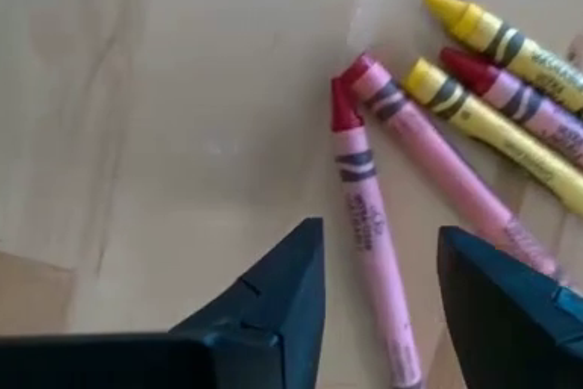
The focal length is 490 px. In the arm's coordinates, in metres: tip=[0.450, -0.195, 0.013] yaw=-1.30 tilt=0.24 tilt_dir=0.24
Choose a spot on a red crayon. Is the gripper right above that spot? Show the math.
Red crayon: pixel (370, 250)
Going straight down, the gripper lands at: (391, 230)
Offset right in the picture ≈ -0.004 m
Offset up in the picture ≈ -0.005 m
Picture right, in the arm's axes = (cos(yaw), sin(yaw)) = (cos(-1.30), sin(-1.30)) = (0.267, -0.964)
Picture up, in the arm's axes = (-sin(yaw), cos(yaw)) = (0.964, 0.267)
Move = offset right × picture right + offset up × picture up = -0.004 × (0.267, -0.964) + (-0.005) × (0.964, 0.267) = (-0.006, 0.003) m
New position = tip + move = (0.450, -0.195) + (-0.006, 0.003) = (0.444, -0.192) m
Length of the move = √((-0.006)² + 0.003²) = 0.007 m
Lined up (within 0.02 m)? 0.007 < 0.02, so yes
